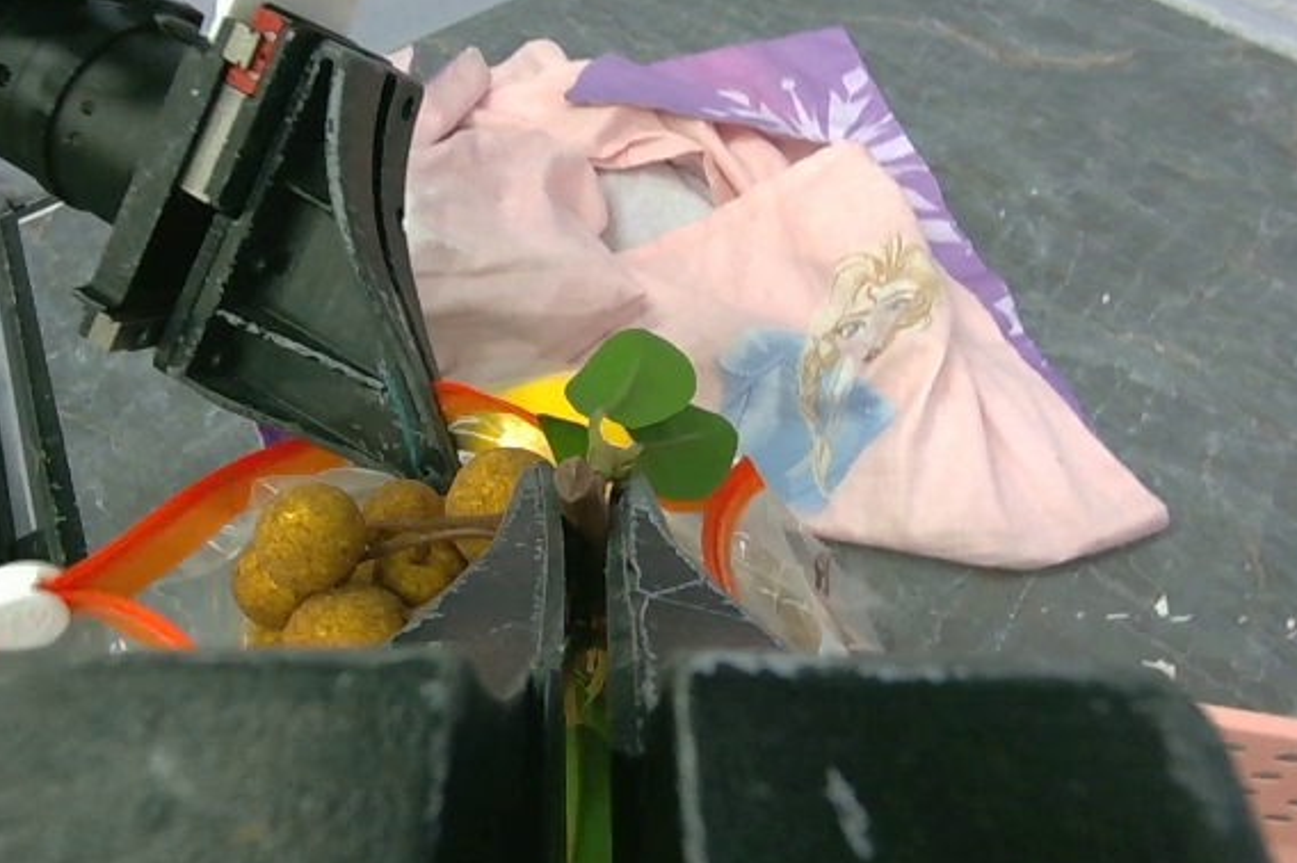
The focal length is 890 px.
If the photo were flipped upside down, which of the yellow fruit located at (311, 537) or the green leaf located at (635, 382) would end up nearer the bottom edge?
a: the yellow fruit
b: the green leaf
b: the green leaf
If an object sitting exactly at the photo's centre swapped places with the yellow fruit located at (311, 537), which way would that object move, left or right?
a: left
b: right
a: left
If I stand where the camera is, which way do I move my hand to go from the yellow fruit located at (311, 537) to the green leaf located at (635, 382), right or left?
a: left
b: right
b: right
